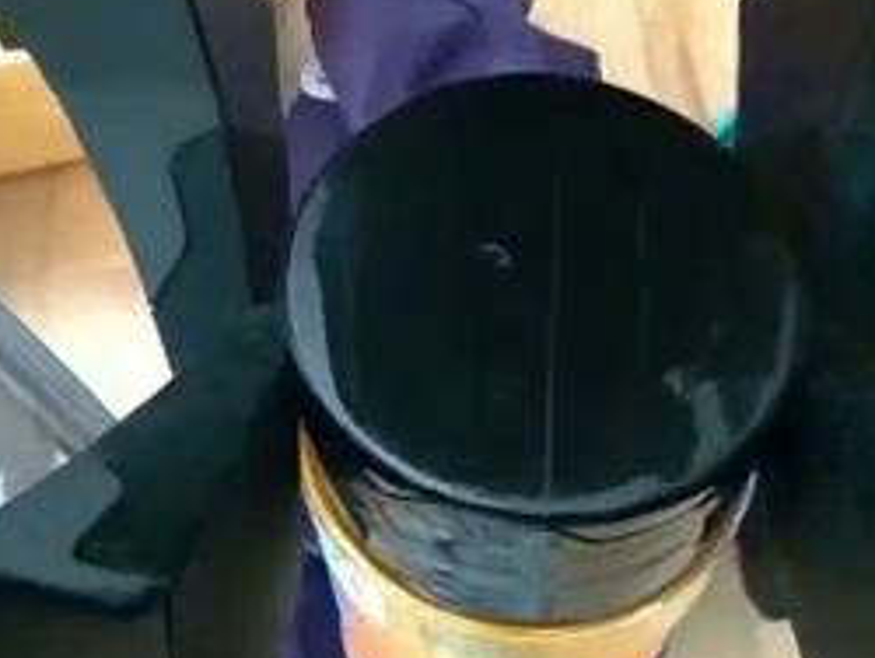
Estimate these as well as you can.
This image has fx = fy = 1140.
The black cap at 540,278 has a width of 4.1 cm.
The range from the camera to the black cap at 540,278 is 9.4 cm.
